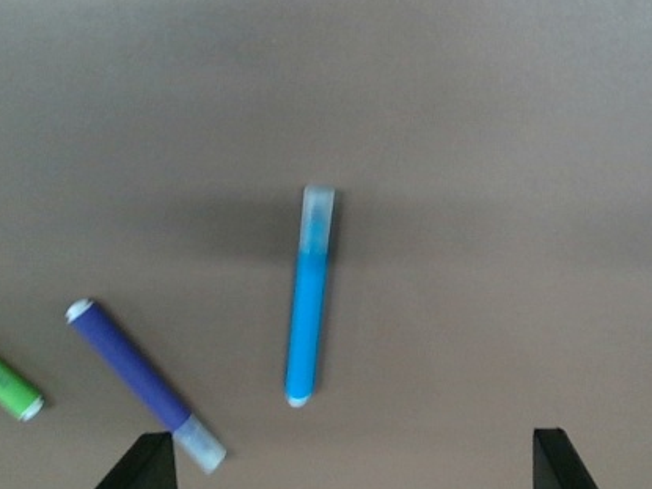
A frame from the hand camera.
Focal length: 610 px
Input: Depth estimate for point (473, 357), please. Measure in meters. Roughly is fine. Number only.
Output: 0.34
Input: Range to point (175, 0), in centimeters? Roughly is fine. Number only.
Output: 30
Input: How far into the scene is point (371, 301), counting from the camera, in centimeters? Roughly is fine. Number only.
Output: 34
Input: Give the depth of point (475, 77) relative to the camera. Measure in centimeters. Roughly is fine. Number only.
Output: 28
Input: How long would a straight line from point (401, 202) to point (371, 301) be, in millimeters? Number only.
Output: 61
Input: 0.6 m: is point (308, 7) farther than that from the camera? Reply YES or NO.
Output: NO.
